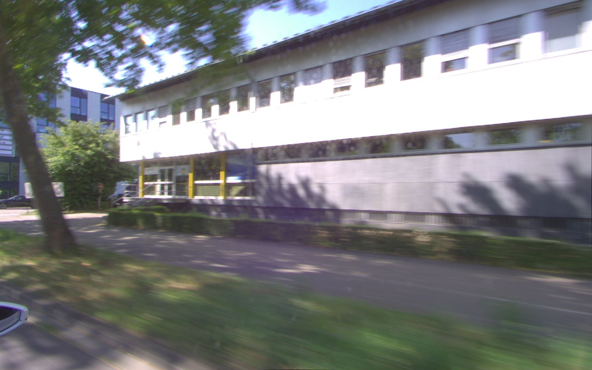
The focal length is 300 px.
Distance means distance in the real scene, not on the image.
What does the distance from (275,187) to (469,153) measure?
9.08m

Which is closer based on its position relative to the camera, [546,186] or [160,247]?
[160,247]

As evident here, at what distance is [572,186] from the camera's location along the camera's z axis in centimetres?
961

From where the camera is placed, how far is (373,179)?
13.2 metres

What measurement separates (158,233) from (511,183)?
13.1m

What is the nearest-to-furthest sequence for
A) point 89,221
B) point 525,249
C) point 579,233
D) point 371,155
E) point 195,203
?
point 525,249
point 579,233
point 371,155
point 89,221
point 195,203

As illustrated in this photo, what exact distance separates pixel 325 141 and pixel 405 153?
370cm

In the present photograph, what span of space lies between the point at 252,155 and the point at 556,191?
13.5 m

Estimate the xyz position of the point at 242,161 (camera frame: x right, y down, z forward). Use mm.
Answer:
(-3152, -1663, 17858)

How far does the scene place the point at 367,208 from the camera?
1329 centimetres

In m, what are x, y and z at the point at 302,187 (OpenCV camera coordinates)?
(0.33, -0.16, 15.11)

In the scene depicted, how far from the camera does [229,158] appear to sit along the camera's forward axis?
18498mm

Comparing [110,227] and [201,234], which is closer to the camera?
[201,234]

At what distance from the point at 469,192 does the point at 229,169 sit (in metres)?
12.9

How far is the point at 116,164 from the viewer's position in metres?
27.9

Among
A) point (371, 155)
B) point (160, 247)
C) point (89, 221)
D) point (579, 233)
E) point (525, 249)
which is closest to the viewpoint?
point (525, 249)

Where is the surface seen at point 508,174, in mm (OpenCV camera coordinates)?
(7366, -524, 10504)

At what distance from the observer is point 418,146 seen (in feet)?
49.3

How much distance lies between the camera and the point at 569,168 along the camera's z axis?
380 inches

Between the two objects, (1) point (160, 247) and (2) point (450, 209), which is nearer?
(1) point (160, 247)

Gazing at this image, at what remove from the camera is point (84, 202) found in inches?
1083

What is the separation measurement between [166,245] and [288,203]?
7.37 meters

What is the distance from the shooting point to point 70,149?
25.8 meters
